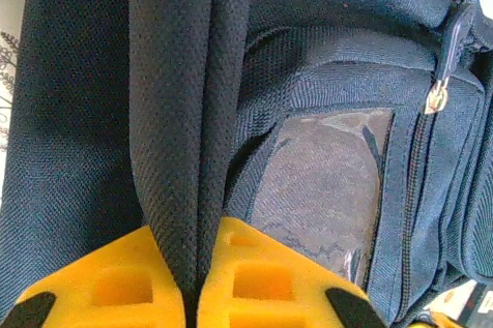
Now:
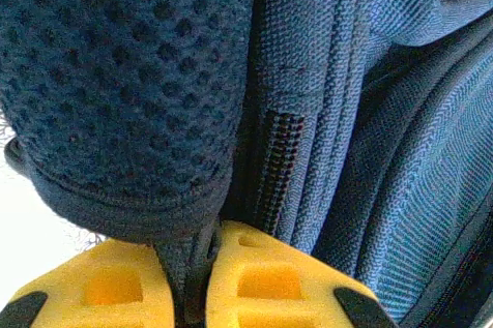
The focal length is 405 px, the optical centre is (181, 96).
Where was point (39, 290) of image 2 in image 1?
on the gripper
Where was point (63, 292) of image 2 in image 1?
on the gripper
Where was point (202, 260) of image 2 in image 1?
on the gripper
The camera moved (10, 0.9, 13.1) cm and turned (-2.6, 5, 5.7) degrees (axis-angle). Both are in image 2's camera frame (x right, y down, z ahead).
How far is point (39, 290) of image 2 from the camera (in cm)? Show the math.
Same point in image 1: it moves with the camera, so can't triangulate
Depth ≈ 6.4 cm
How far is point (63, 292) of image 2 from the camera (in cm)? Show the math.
Same point in image 1: it moves with the camera, so can't triangulate
Depth ≈ 6.3 cm
